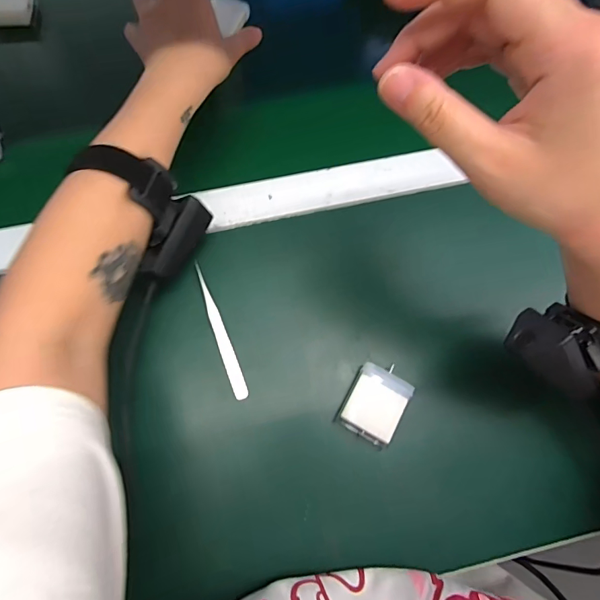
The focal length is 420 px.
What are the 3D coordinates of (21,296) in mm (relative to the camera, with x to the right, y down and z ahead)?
(-151, -3, 218)

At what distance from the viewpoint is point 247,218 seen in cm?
37.8

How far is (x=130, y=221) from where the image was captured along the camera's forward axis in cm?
25.7

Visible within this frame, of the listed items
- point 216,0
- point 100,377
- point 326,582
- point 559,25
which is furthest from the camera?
point 216,0

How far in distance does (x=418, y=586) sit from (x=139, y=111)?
1.199ft

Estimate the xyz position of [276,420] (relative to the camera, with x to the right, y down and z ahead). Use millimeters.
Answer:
(-21, 93, 331)

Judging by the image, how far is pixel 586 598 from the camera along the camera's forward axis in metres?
0.382

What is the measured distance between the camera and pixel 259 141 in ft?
1.571

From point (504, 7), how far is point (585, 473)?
31.9 centimetres

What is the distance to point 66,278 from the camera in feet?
0.753

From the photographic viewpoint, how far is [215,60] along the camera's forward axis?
0.327 m

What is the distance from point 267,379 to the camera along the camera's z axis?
1.110ft

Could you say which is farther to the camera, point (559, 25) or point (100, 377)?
point (100, 377)

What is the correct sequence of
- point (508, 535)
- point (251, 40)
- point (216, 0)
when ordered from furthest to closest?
point (216, 0) > point (251, 40) > point (508, 535)

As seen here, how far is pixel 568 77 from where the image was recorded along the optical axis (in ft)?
0.509

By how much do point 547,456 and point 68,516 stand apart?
1.059ft

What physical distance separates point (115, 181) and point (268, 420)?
0.205 m

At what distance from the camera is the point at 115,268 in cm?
24.8

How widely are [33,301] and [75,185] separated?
0.076 meters

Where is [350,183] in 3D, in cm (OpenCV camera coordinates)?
(4.4, -11.0, 39.1)

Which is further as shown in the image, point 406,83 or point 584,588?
point 584,588

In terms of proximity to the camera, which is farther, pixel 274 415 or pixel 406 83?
pixel 274 415

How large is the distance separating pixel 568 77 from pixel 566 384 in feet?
0.624
